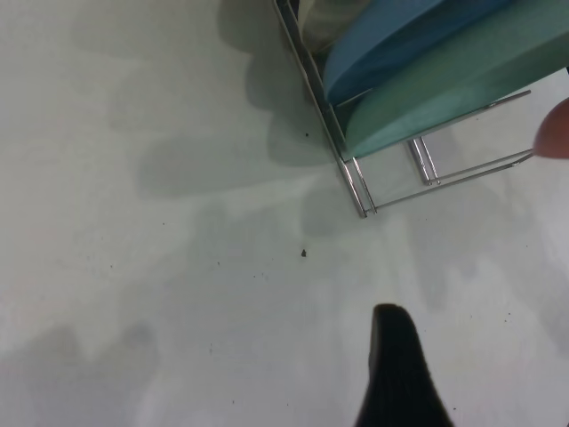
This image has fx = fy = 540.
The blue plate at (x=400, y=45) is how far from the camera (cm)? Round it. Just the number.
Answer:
26
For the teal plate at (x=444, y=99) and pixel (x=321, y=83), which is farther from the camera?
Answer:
pixel (x=321, y=83)
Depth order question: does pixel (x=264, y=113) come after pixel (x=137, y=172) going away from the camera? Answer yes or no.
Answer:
yes
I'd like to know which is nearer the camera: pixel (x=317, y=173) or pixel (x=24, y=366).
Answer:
pixel (x=24, y=366)
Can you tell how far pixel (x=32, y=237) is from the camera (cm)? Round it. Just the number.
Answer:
24
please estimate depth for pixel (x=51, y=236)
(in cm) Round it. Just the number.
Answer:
24
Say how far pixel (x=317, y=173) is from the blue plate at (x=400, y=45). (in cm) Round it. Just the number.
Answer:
11
